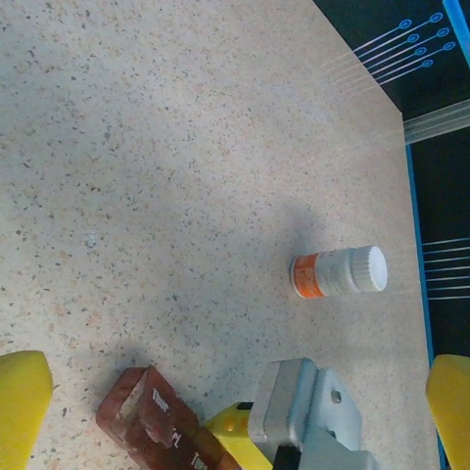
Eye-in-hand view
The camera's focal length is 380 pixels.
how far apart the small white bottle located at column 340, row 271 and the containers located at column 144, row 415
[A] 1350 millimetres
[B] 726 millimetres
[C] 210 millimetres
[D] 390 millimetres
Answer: C
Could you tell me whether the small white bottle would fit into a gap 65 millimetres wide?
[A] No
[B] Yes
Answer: B
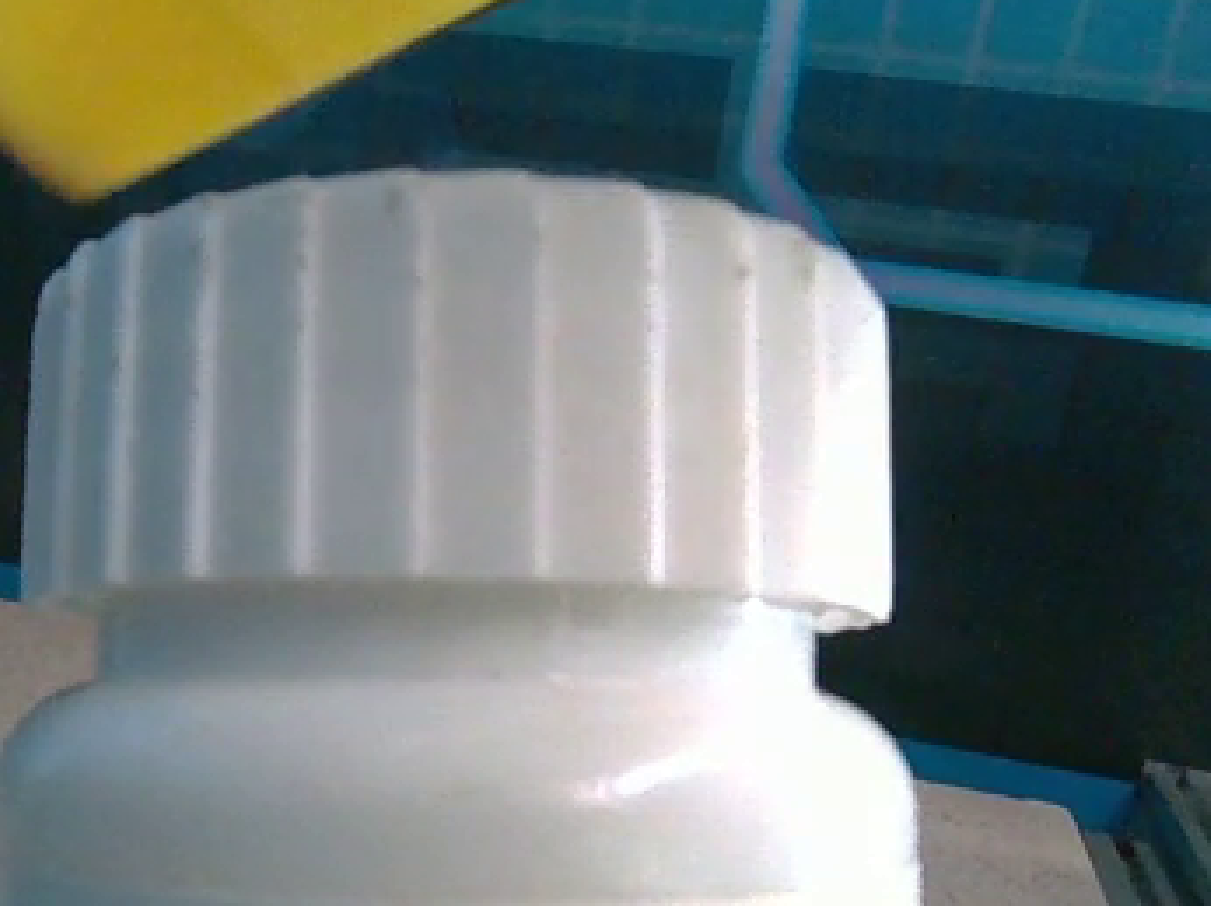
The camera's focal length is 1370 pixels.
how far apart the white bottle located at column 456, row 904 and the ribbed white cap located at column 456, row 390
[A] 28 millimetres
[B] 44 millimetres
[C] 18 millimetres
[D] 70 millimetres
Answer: C
